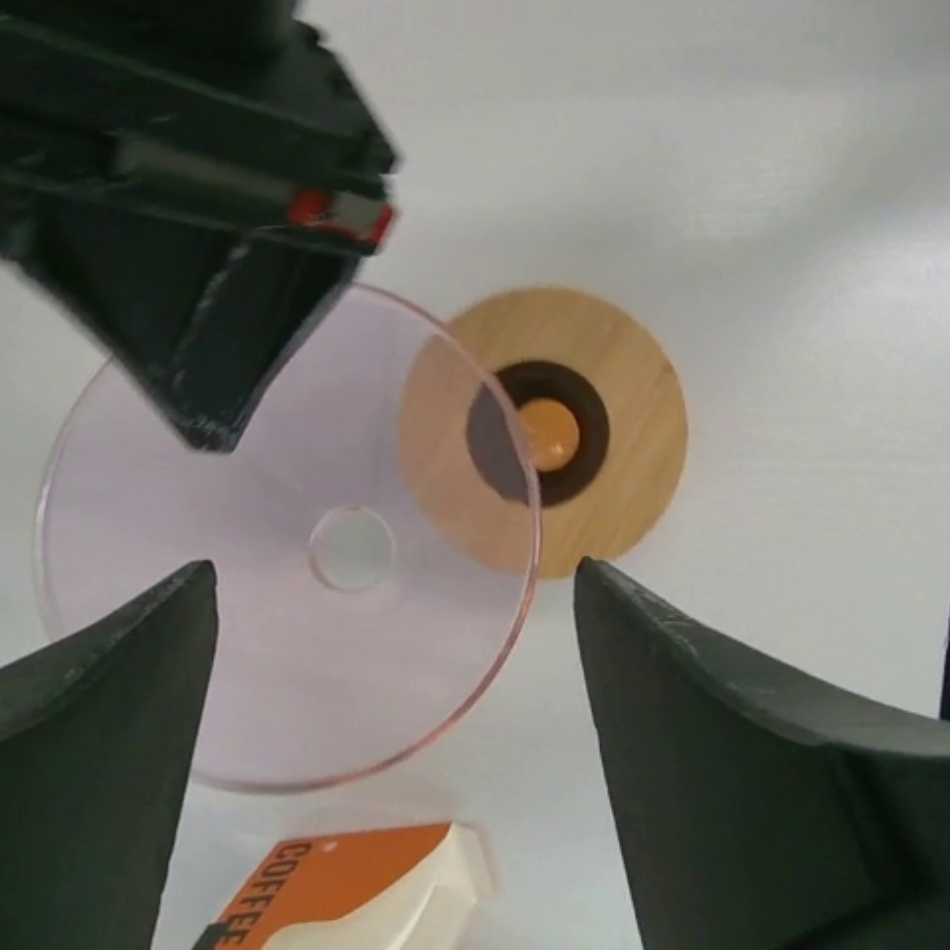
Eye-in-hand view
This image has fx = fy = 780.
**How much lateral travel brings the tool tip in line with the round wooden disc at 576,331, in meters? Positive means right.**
0.072

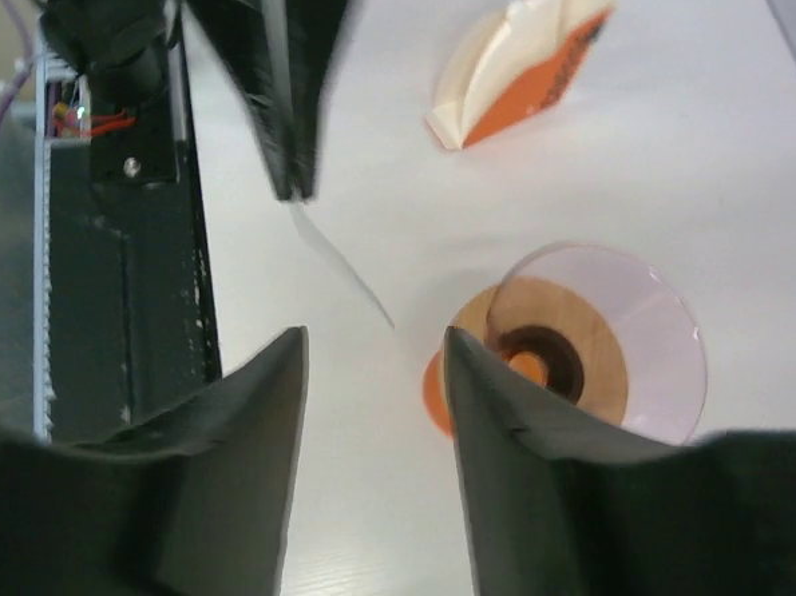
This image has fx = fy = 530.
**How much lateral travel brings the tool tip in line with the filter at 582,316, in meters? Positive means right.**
0.130

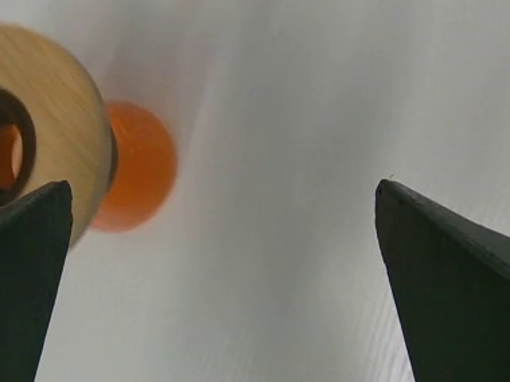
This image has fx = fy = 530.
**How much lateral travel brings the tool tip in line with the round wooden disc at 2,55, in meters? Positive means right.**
-0.100

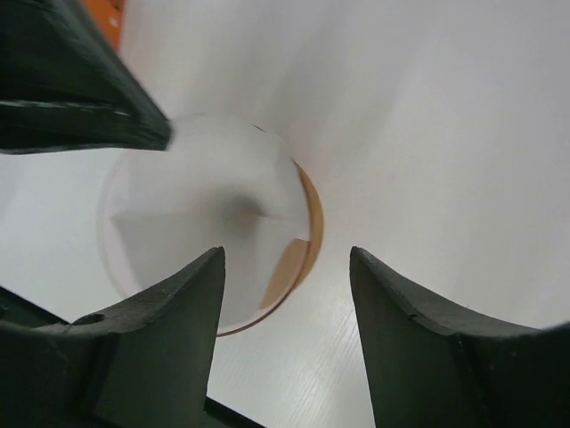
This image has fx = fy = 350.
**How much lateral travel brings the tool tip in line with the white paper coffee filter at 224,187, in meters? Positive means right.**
-0.039

